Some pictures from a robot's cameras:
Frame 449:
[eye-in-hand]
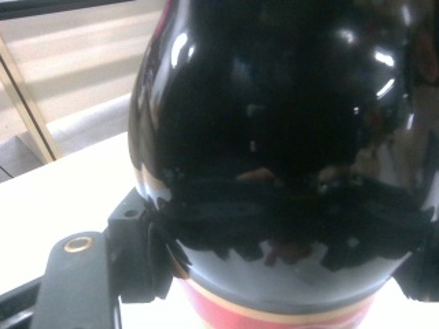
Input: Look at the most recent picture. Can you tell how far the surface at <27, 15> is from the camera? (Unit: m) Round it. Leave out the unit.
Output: 0.81
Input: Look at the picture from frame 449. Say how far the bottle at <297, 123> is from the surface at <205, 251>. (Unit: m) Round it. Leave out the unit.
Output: 0.04
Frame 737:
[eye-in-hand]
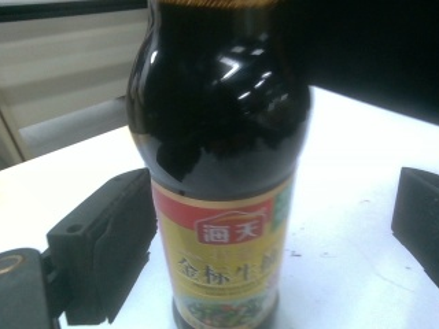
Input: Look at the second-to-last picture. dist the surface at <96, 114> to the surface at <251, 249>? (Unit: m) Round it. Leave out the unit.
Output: 2.04
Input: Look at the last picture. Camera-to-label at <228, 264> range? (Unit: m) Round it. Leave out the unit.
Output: 0.12
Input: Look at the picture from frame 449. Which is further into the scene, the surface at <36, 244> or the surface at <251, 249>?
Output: surface at <36, 244>
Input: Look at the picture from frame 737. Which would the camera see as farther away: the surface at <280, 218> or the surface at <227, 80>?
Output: surface at <280, 218>
